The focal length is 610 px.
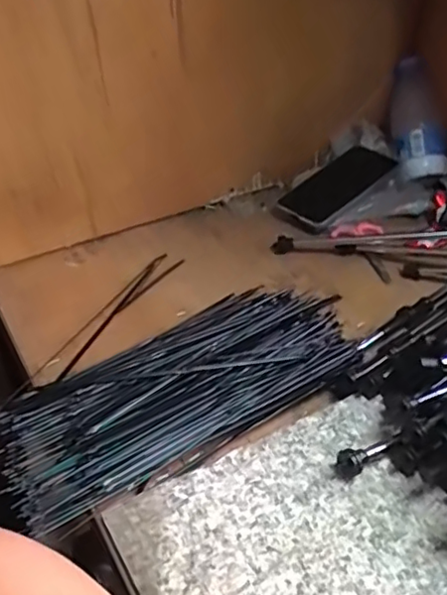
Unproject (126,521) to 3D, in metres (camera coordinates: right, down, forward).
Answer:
(-0.066, 0.154, 0.408)

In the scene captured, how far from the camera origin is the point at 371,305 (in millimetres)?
632

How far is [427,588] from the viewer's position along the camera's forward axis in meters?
0.371

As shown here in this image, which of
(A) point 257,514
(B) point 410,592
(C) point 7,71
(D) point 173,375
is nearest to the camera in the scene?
(B) point 410,592

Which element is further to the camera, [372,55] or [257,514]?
[372,55]

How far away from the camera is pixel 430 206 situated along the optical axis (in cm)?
73.7

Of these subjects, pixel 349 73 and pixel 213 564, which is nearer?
pixel 213 564

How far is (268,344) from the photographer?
1.769ft

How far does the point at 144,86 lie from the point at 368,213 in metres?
0.297

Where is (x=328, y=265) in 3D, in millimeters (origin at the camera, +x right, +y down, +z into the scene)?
(118, -36, 693)

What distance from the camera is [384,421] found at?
479 mm

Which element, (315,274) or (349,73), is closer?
(315,274)

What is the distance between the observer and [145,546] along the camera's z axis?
1.285ft

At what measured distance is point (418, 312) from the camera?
0.597 m

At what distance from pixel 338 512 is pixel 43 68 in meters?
0.479

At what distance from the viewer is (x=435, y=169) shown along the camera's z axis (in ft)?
2.534

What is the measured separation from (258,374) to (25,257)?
0.341 m

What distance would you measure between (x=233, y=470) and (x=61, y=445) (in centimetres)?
13.3

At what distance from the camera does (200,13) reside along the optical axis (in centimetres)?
62.8

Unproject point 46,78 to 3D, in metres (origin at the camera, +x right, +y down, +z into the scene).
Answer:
(-0.172, -0.212, 0.598)

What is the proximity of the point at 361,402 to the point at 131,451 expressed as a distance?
18.9 centimetres

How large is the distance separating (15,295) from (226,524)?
353 mm

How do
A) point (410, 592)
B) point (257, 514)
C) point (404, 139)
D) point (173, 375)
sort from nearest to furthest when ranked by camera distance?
1. point (410, 592)
2. point (257, 514)
3. point (173, 375)
4. point (404, 139)
